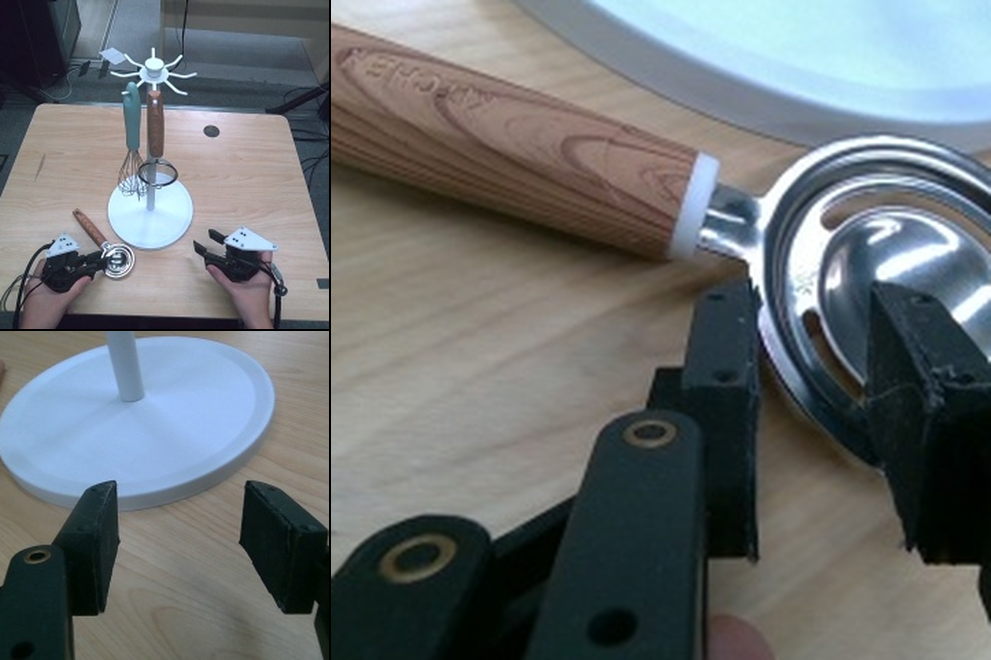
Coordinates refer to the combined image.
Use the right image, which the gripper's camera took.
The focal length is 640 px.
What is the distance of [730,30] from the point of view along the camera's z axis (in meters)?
0.137

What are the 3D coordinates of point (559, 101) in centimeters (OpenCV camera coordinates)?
(-1.6, -3.7, 10.7)

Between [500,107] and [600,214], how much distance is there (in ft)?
0.072

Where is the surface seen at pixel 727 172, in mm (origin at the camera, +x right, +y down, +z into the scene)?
(14, -33, 132)

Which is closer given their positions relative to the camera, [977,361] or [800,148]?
[977,361]

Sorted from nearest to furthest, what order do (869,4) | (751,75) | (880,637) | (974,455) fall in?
(974,455)
(880,637)
(751,75)
(869,4)

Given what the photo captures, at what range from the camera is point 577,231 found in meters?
0.111

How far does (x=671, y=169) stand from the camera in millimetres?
97

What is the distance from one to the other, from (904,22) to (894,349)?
0.378 ft

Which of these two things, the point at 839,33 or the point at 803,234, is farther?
the point at 839,33

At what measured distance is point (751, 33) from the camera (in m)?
0.138

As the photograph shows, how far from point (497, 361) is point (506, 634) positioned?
1.96 inches

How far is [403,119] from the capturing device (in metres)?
0.103

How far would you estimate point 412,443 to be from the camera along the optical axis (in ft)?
0.315

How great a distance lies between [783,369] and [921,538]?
0.030m

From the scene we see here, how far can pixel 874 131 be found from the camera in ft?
0.445

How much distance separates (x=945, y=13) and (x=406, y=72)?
136 mm

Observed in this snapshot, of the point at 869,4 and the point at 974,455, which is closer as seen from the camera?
the point at 974,455

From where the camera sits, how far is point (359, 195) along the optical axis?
0.112 m

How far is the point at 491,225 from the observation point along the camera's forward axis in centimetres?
11.5

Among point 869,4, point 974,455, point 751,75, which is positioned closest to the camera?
point 974,455

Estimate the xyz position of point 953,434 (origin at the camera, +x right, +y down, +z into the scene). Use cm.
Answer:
(3.3, 1.2, 6.9)

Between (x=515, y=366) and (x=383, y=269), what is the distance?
26mm
